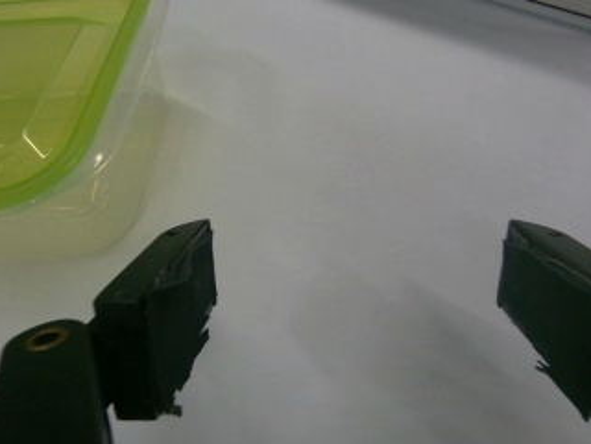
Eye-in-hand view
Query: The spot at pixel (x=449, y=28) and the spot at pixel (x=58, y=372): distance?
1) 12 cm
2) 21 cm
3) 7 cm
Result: 2)
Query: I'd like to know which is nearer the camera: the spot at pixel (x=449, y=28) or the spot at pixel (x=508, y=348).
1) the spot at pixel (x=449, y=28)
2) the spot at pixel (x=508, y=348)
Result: 2)
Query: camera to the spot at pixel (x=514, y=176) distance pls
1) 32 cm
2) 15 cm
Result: 2)
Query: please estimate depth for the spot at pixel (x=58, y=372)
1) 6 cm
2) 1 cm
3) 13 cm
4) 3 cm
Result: 1)
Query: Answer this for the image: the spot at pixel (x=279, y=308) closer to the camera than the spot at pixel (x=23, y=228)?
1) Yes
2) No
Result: 1)
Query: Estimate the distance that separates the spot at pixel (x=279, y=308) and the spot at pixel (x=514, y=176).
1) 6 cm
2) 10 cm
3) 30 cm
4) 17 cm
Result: 2)
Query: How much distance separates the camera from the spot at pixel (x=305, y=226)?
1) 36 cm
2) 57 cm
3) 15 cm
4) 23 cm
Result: 3)
